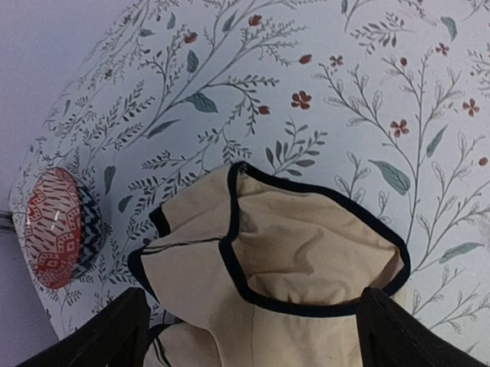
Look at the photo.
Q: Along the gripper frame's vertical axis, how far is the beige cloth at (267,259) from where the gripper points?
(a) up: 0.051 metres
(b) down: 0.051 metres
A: b
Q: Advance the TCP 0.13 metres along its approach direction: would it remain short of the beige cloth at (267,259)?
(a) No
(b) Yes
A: a
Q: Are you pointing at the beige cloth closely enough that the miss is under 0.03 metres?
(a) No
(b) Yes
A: a
